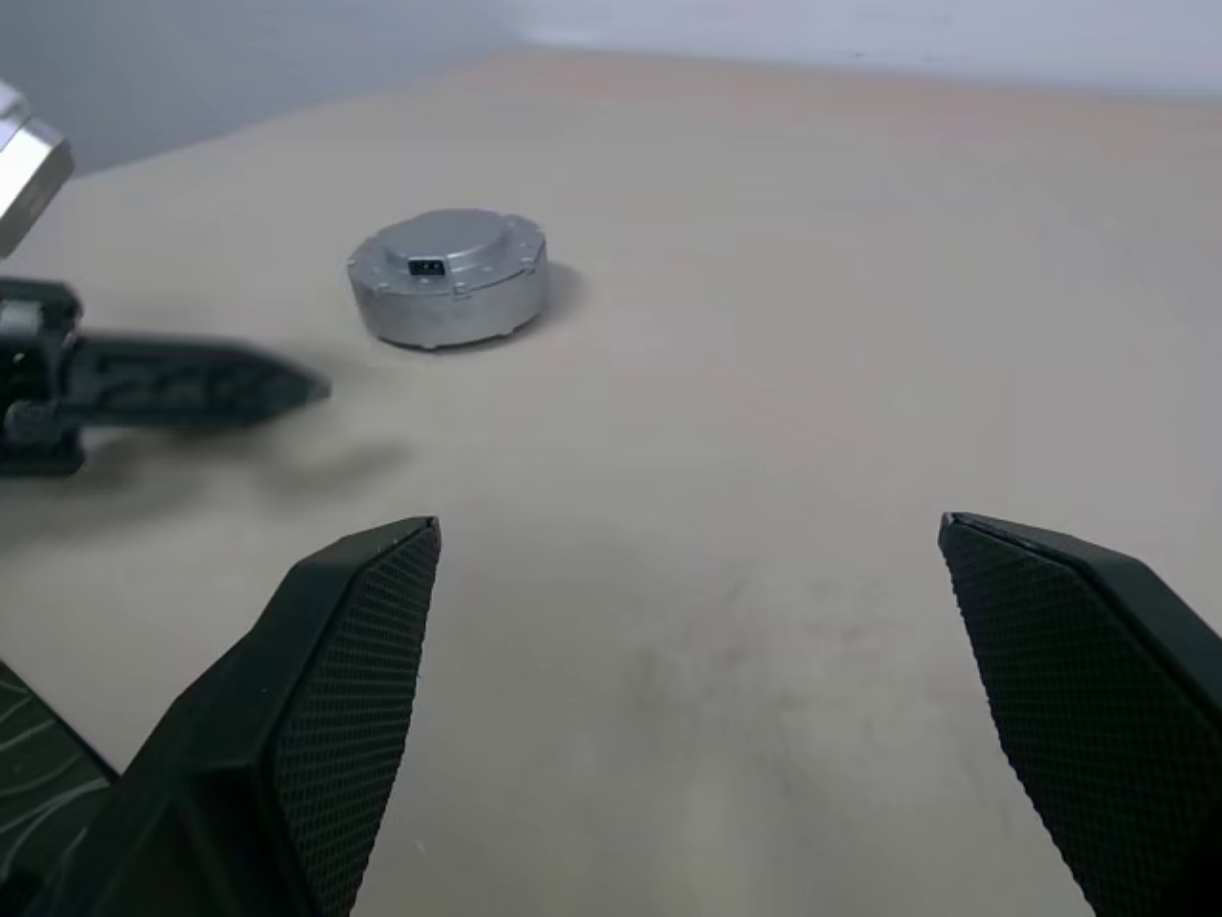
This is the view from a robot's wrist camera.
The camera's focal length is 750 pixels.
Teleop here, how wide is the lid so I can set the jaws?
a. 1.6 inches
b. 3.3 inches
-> b.
